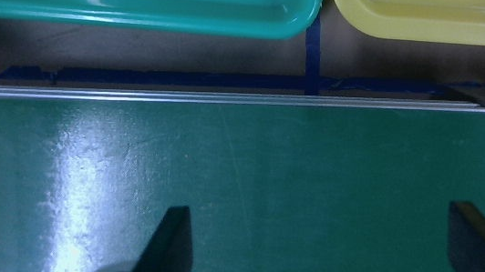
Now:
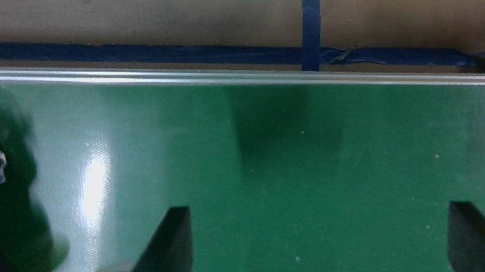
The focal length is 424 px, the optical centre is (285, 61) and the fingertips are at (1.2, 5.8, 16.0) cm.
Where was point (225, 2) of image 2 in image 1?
[245, 40]
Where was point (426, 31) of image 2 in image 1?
[403, 66]
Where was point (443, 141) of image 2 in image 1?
[416, 154]
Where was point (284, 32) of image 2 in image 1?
[291, 64]
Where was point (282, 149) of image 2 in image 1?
[284, 158]
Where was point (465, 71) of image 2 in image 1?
[433, 98]
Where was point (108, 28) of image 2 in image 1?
[153, 58]
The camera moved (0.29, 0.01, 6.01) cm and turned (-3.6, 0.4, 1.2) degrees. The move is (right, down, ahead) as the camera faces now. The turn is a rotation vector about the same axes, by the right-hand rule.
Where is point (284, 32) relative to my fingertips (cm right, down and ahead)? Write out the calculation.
Same point in image 1: (291, 64)
Lens distortion: small
With the camera's turn undone = (291, 64) rotated by (3.6, -0.4, -1.2) degrees = (288, 37)
Parallax in y = 37 - 32 = 5 px, too small to triangulate
Depth by eye: about 23.4 cm
Right of the camera = (x - centre x) * depth / focal length = (284 - 285) * 23.4 / 424 = -0.1 cm
Down from the camera = (y - centre y) * depth / focal length = (32 - 61) * 23.4 / 424 = -1.6 cm
Offset = (right, down, depth) - fingertips = (-0.1, -1.6, 23.4) - (1.2, 5.8, 16.0) = (-1.3, -7.4, 7.4) cm
Between the fingers? no
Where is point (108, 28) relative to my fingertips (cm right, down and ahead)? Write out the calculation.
Same point in image 1: (153, 58)
Lens distortion: small
With the camera's turn undone = (153, 58) rotated by (3.6, -0.4, -1.2) degrees = (149, 34)
Parallax in x = 149 - 108 = 41 px
Pixels from centre = 149 - 285 = -136 px
Depth = (focal length * move right - pixels from centre * move ahead) / parallax = (424 * 0.29 - (-136) * 6.01) / 41 = (122.96 - (-817.36)) / 41 = 940.32 / 41 = 22.9 cm
Right of the camera = (x - centre x) * depth / focal length = (108 - 285) * 22.9 / 424 = -9.6 cm
Down from the camera = (y - centre y) * depth / focal length = (28 - 61) * 22.9 / 424 = -1.8 cm
Offset = (right, down, depth) - fingertips = (-9.6, -1.8, 22.9) - (1.2, 5.8, 16.0) = (-10.8, -7.6, 6.9) cm
Between the fingers? no
